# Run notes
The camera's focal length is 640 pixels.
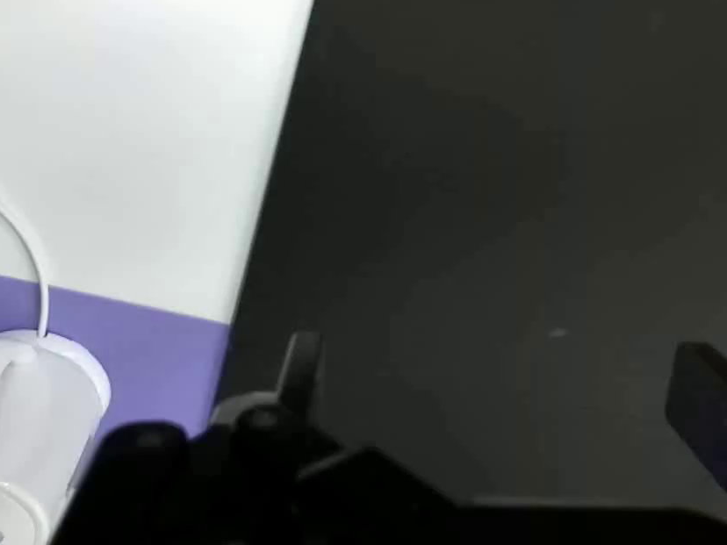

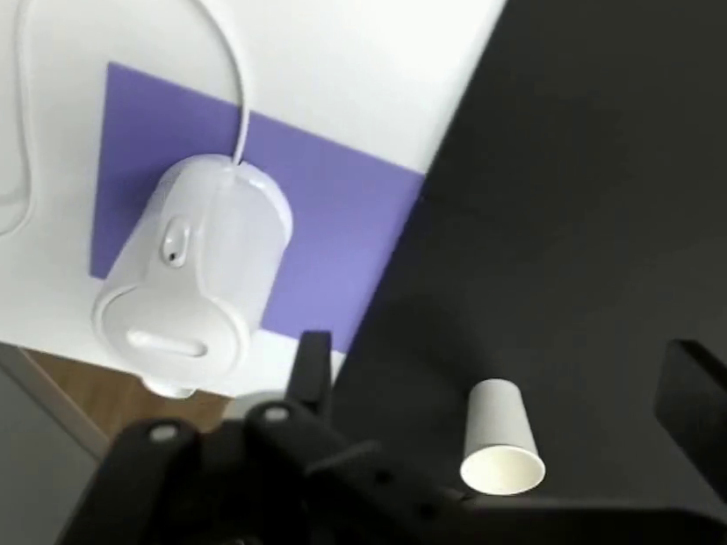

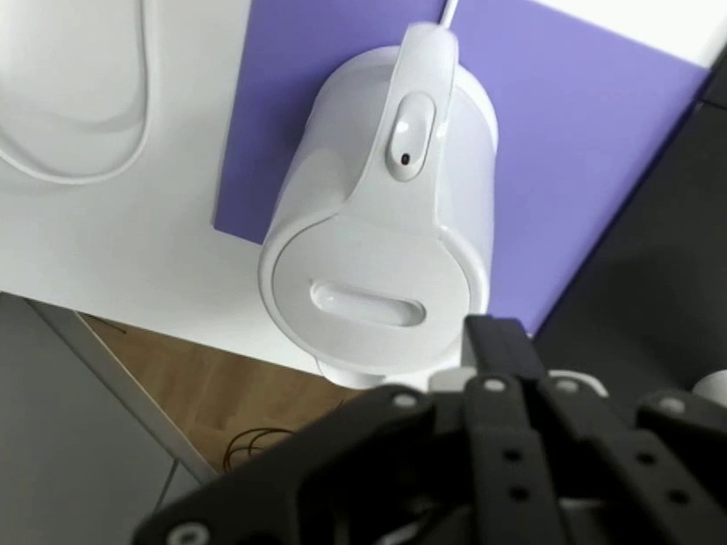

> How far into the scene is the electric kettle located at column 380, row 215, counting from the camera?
roughly 304 mm
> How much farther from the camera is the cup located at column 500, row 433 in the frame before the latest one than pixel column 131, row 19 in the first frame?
171 mm
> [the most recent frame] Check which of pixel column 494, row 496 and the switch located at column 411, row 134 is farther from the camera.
the switch located at column 411, row 134
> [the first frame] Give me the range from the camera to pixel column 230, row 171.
roughly 561 mm
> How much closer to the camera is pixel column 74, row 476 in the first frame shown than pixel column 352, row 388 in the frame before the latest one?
206 mm
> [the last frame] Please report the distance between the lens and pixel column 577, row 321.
roughly 552 mm
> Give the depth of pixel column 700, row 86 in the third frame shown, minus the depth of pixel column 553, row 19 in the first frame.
-108 mm
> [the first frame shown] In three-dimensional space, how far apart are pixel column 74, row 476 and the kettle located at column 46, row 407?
roughly 75 mm
